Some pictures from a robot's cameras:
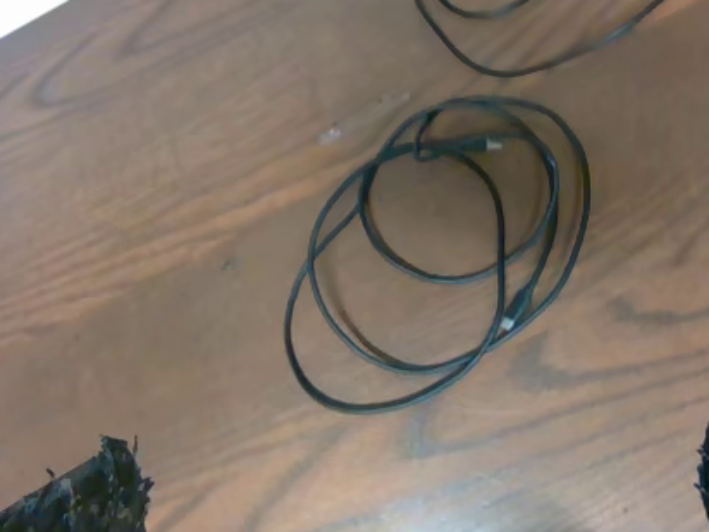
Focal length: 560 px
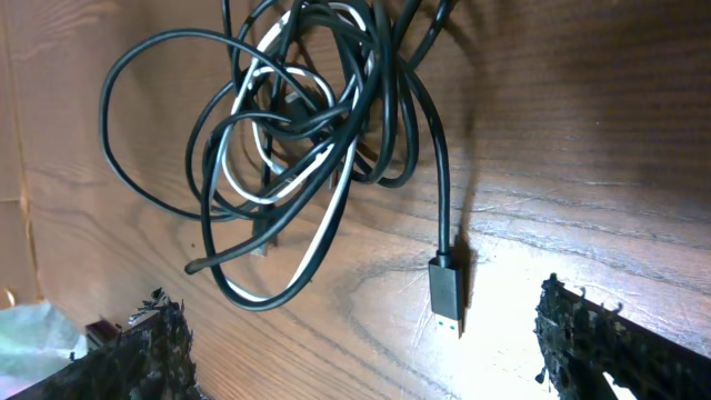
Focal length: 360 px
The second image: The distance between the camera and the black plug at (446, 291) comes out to 168 millimeters.
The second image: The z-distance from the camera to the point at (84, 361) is 66 millimeters.
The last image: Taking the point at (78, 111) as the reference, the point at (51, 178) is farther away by 116 millimeters.
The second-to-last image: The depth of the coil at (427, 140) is 447 millimeters.
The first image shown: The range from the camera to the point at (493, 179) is 421 millimeters.
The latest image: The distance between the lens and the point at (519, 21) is 141 millimeters.
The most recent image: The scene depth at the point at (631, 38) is 121 millimeters.
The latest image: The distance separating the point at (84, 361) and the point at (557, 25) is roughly 172 millimeters.
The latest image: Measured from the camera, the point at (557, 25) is 134 millimeters away.
